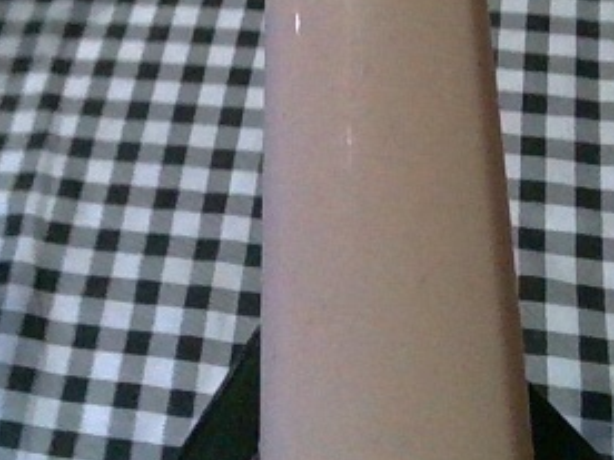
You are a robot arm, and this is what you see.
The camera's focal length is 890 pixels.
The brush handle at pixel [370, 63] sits 8 cm from the camera.
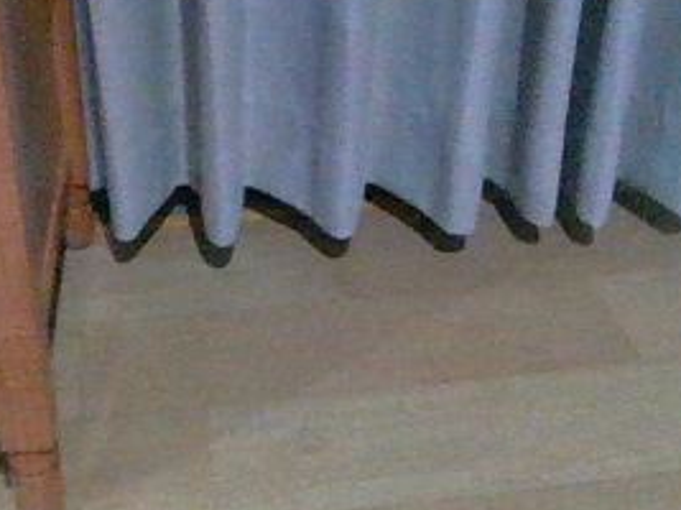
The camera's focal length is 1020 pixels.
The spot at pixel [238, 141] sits 90 cm from the camera.
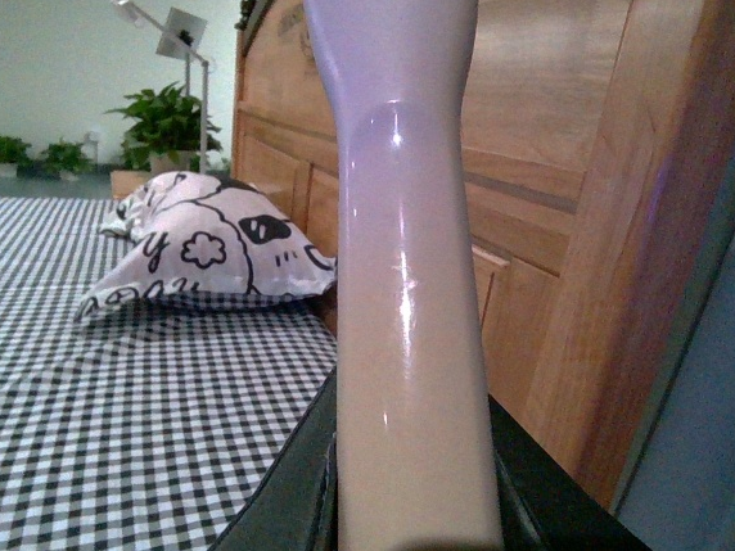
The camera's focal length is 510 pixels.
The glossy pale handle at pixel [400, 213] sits 9 cm from the camera.
